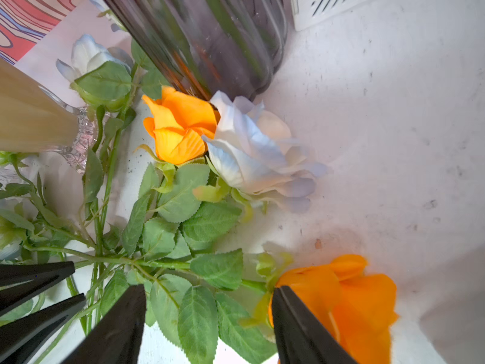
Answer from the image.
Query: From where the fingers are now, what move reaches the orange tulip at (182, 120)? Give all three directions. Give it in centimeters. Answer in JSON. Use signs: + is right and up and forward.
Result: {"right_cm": -2.4, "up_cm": 5.7, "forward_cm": 9.7}
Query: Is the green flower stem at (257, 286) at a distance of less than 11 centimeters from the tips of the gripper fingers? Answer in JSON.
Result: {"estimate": true}
